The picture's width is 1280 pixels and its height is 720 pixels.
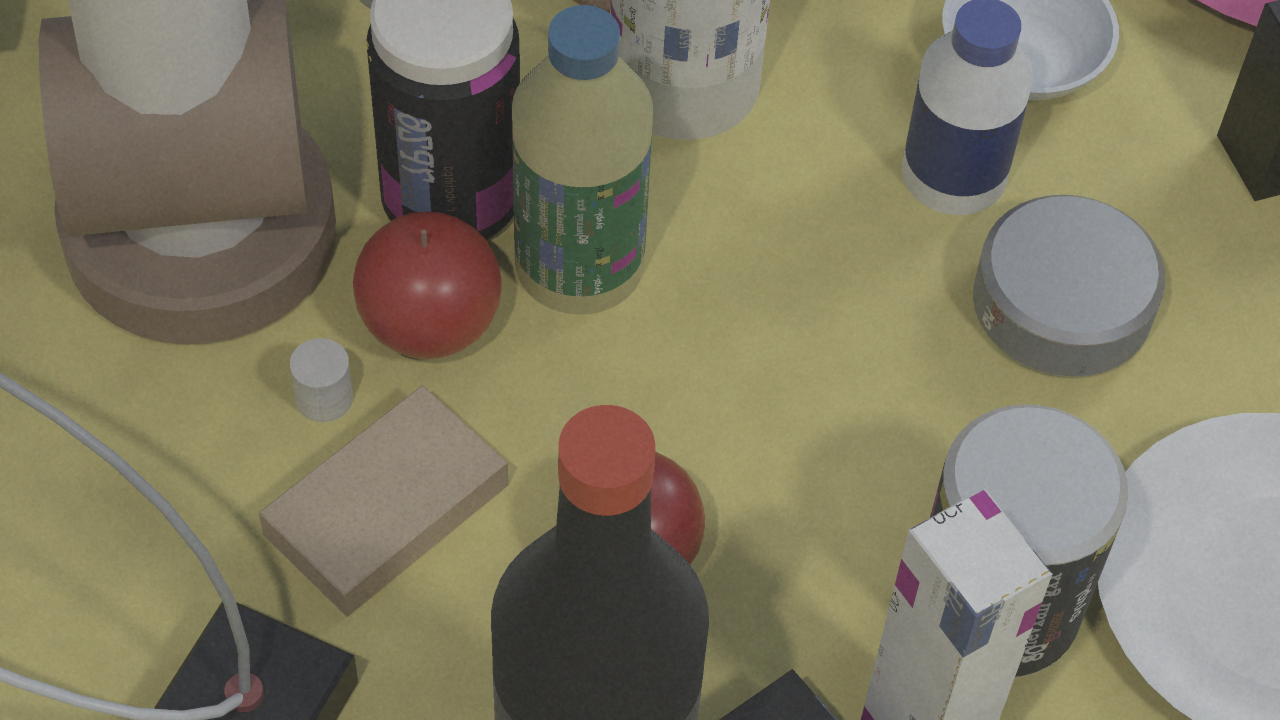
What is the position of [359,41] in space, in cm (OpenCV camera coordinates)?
(-14.1, -16.0, 123.4)

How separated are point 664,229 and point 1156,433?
25.0 cm

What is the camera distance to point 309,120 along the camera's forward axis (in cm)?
120.5

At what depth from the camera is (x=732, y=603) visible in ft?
3.500

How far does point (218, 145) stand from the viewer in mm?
1048

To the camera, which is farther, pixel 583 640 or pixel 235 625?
pixel 235 625

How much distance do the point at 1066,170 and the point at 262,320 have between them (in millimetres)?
397

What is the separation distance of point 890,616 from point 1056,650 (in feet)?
0.428

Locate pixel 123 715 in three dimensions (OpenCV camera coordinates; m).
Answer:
(-0.200, 0.138, 0.952)

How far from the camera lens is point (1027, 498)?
3.192 ft

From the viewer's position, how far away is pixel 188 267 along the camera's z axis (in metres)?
1.112

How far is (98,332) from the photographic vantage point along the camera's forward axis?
1133 mm

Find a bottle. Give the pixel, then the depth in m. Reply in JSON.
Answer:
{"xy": [600, 593], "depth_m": 0.803}

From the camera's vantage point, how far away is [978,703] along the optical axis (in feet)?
3.110

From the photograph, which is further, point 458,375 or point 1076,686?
point 458,375

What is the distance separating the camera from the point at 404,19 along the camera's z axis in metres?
1.065

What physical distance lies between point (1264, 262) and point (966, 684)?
0.354 meters

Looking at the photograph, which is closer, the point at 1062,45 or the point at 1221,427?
the point at 1221,427
